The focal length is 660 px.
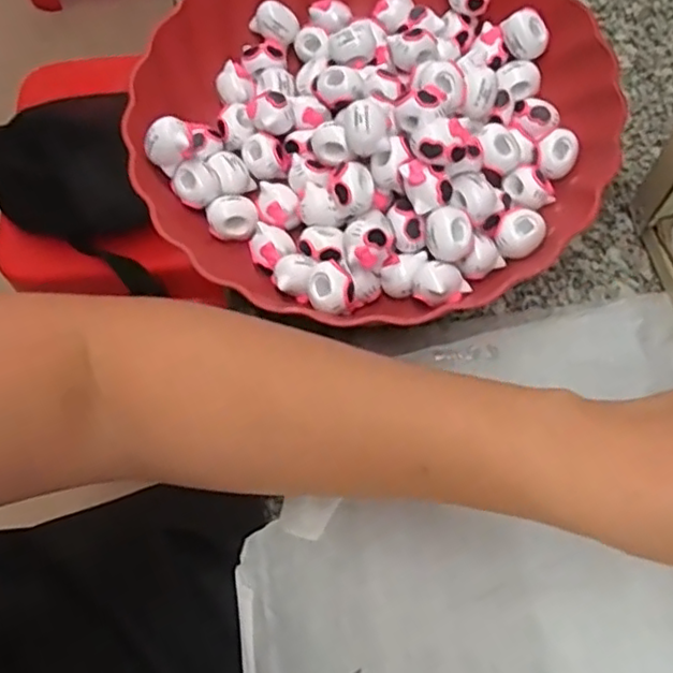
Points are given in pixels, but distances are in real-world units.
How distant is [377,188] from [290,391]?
133mm

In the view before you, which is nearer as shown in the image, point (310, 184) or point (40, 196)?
point (310, 184)

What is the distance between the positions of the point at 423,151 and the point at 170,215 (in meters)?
0.127

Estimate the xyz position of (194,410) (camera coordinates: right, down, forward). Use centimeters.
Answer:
(-5.3, 2.8, 25.5)

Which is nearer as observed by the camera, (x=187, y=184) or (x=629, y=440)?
(x=629, y=440)

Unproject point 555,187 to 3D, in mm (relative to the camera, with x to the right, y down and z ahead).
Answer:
(115, -78, 340)

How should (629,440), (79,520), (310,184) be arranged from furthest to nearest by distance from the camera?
(79,520) > (310,184) > (629,440)

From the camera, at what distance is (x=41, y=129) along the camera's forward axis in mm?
674

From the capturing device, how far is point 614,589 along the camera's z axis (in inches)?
10.76

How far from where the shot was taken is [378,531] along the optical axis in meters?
0.293

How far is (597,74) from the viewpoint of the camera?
0.334 metres

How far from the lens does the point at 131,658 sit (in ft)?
1.125

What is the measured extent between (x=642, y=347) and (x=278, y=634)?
0.211 meters

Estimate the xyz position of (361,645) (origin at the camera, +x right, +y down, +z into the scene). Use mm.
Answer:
(11, 129, 278)

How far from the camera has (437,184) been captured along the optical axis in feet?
1.011

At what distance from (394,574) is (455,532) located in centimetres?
3.2

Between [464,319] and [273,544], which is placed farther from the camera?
[464,319]

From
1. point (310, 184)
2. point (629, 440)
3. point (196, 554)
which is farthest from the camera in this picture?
point (196, 554)

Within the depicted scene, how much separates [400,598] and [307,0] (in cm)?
33.4

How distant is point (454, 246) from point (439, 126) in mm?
55

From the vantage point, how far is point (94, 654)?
13.25 inches

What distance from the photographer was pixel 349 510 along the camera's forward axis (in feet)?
0.978

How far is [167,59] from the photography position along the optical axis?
1.211 ft
